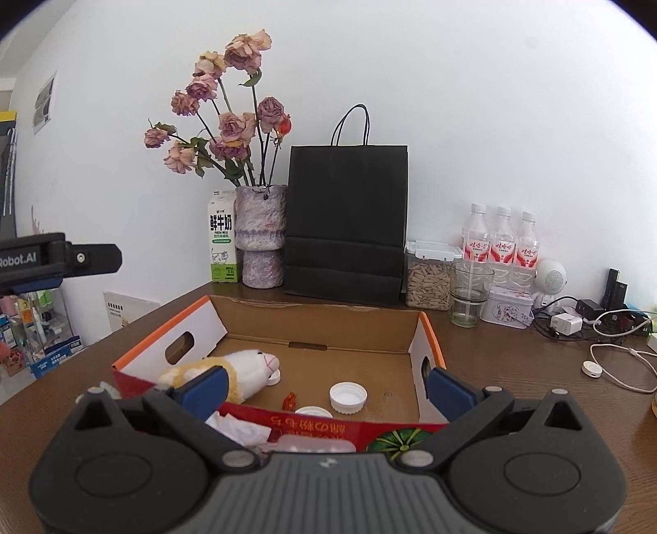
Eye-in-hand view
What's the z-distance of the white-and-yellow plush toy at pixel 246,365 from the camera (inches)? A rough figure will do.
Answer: 12 inches.
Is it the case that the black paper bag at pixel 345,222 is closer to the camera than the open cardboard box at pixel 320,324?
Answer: No.
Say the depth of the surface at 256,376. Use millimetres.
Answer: 307 millimetres.
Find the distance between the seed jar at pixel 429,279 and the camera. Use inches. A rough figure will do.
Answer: 23 inches.
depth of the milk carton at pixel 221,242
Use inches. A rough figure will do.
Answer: 29 inches.
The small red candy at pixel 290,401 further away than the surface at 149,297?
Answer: No.
